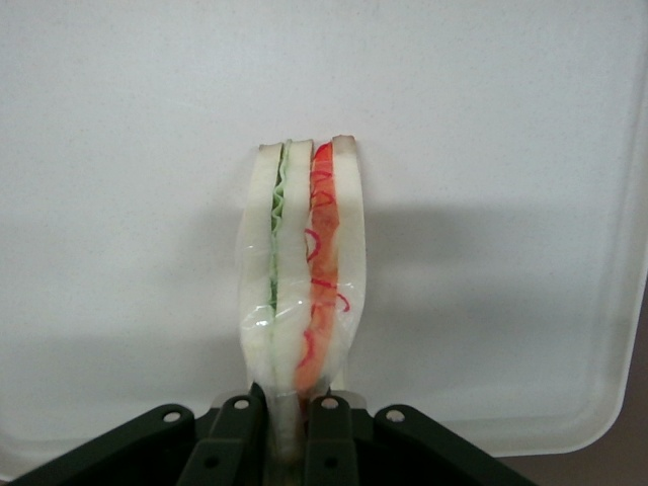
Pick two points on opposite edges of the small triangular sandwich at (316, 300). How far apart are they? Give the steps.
True size: about 4.4 cm
Opposite edges: (238, 302), (363, 299)
Size in the image = sqrt((363 - 238)^2 + (302 - 299)^2) = 125 px
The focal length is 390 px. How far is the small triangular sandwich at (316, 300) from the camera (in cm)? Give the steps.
Depth = focal length * true size / size in the image = 390 * 4.4 / 125 = 13.7 cm
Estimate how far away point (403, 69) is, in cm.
18.8
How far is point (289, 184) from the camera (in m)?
0.164
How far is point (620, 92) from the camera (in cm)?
19.5
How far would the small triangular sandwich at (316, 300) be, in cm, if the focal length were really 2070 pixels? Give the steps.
Depth = focal length * true size / size in the image = 2070 * 4.4 / 125 = 72.9 cm
